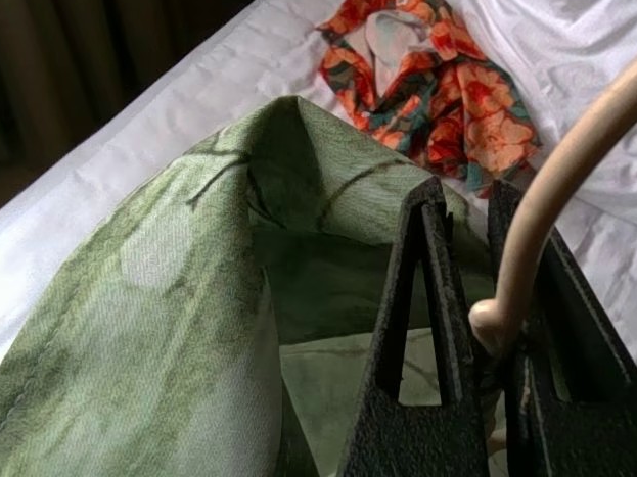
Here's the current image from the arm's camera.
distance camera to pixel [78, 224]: 35.9 in.
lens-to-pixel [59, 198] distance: 36.9 in.
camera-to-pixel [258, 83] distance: 42.2 in.
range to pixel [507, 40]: 37.4 in.
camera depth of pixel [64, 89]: 65.8 in.
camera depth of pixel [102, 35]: 66.6 in.
